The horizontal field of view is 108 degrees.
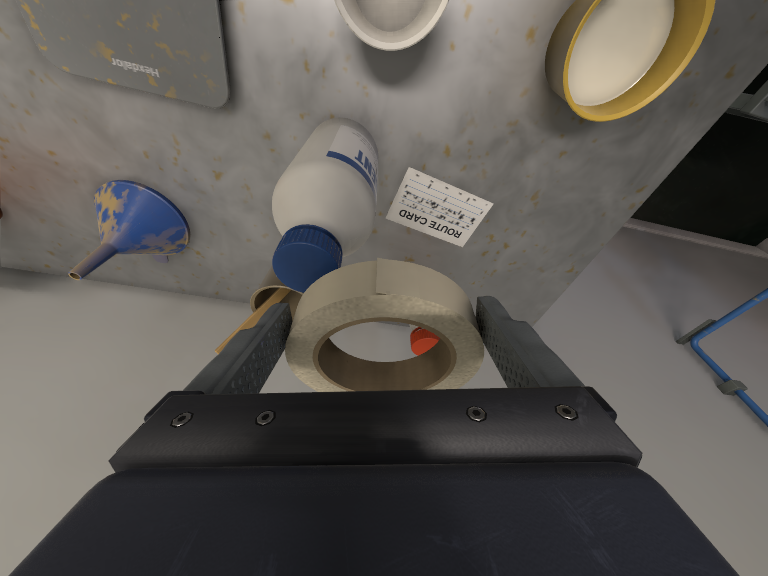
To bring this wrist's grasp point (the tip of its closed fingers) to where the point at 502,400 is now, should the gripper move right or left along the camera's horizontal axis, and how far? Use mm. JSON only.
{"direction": "right", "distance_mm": 30}

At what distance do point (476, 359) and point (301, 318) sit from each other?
0.323 feet

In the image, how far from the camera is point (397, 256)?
1.451 feet

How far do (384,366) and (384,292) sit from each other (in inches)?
3.83

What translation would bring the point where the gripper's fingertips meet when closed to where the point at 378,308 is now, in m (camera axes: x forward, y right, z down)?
(-0.033, -0.002, -0.006)

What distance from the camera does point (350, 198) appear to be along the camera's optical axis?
0.668 feet

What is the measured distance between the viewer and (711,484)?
1.498 feet

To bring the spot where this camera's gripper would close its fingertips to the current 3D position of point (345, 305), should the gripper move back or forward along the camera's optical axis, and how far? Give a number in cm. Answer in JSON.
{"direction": "back", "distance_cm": 3.4}

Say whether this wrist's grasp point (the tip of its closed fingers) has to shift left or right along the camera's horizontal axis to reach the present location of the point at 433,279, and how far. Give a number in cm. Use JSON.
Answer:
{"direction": "right", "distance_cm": 2.5}

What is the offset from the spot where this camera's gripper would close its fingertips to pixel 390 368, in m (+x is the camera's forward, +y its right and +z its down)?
(0.039, 0.005, 0.043)

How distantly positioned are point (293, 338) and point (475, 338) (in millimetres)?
94

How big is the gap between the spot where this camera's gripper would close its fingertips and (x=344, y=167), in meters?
0.118

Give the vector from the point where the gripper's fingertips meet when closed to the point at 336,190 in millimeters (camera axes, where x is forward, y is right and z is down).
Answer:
(35, -33, -84)

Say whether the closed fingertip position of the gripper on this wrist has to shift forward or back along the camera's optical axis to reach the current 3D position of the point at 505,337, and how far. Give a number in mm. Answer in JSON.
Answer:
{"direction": "back", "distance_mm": 44}

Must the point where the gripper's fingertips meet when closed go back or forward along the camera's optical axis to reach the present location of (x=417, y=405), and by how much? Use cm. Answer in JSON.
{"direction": "back", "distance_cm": 9.4}

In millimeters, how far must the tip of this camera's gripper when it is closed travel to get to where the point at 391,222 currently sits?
263

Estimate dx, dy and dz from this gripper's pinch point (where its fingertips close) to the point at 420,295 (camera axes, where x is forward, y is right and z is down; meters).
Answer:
(-0.036, 0.017, -0.012)

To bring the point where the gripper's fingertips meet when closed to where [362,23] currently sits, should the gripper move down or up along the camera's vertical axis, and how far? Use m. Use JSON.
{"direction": "up", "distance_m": 0.233}

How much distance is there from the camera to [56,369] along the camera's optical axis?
1.223ft

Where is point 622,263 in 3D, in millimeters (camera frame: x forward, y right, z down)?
(1007, 854, -88)
